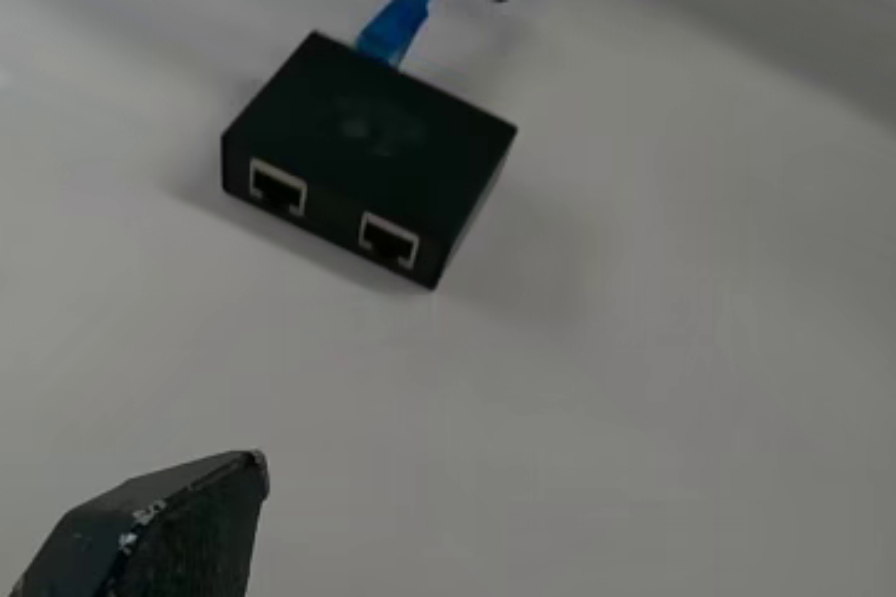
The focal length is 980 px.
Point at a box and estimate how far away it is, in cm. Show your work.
Location: (372, 154)
Endpoints: (251, 102), (477, 210)
Size in pixels = sqrt((477 - 251)^2 + (210 - 102)^2) = 250 px
True size ≈ 5.1 cm
Depth = focal length * true size / size in pixels = 980 * 5.1 / 250 = 20.0 cm
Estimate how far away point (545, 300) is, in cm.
20.9
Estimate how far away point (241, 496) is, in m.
0.090
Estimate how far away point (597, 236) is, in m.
0.223
